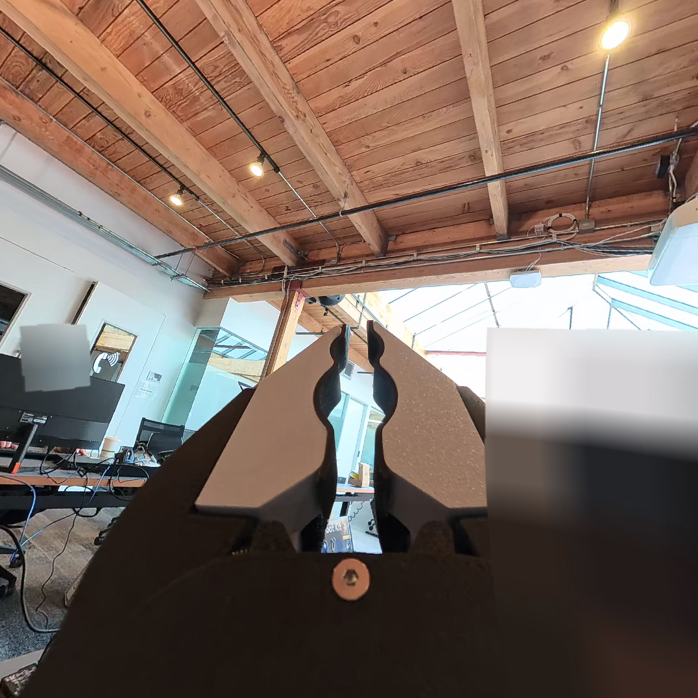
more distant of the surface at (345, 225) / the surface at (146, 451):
surface at (345, 225)
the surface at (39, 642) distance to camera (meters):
1.5
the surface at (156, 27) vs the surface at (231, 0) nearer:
surface at (231, 0)
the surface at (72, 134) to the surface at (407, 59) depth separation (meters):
1.3
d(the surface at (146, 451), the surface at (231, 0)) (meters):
2.7
